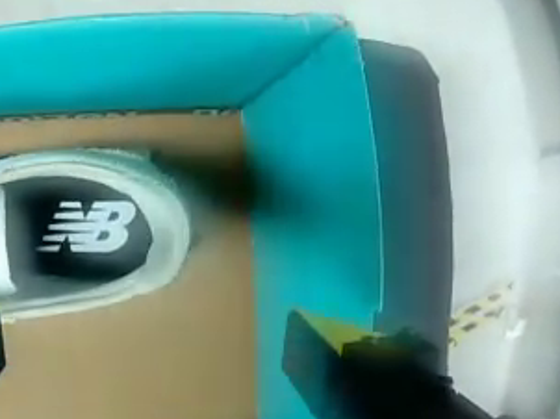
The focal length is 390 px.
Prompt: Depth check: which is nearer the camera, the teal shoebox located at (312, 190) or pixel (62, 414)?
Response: It looks like the teal shoebox located at (312, 190) is nearer.

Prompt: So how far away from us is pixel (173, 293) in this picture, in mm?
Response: Roughly 271 mm.

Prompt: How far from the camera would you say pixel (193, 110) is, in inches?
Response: Around 10.4 in.

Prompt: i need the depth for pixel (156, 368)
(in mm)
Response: Maybe 268 mm.

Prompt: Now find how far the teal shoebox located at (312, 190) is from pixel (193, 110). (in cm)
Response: About 11.6 cm, straight-line.

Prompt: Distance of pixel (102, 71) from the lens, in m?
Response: I'd estimate 0.156 m.

